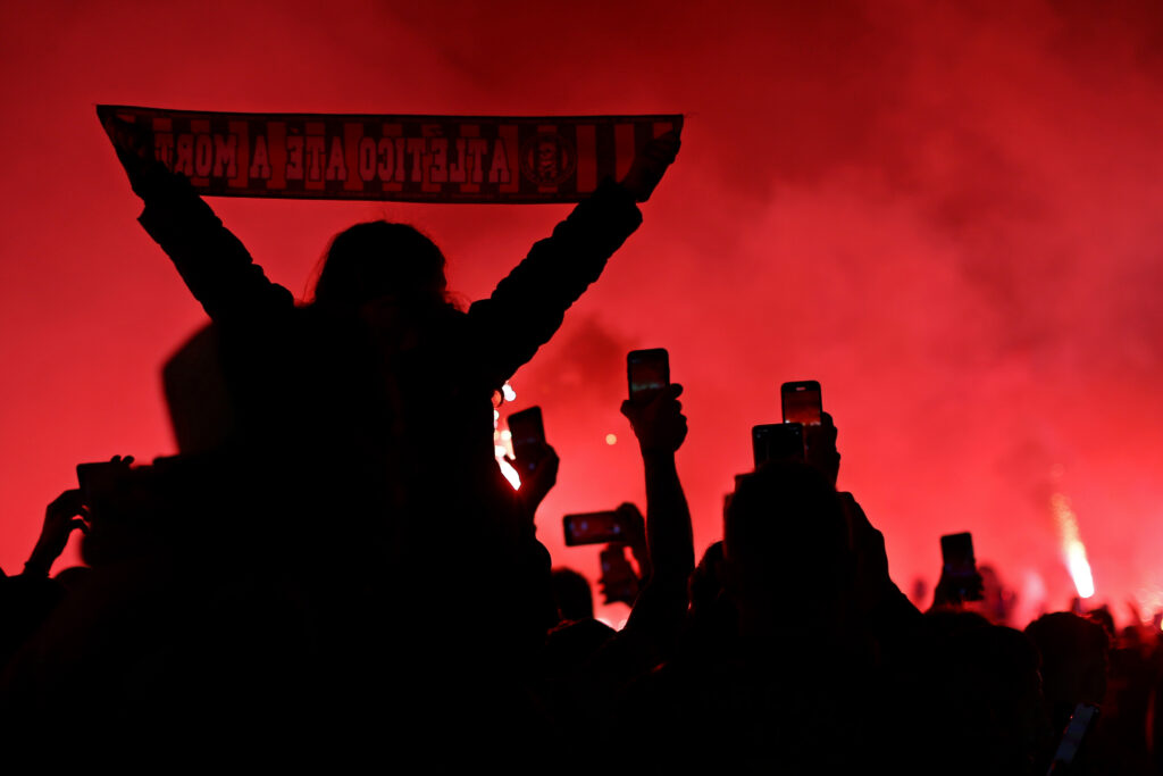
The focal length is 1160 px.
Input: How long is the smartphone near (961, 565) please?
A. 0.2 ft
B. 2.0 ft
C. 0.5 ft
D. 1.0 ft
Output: C
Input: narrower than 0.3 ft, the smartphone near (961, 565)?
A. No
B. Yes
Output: B
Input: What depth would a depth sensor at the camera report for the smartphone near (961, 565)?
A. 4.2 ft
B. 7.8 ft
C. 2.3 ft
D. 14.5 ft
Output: B
